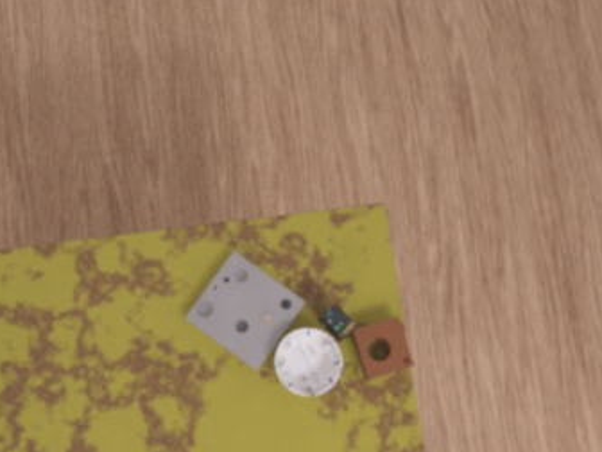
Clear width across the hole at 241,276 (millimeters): 21
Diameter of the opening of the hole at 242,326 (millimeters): 22
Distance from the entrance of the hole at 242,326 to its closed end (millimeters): 15
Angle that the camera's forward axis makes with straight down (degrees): 14
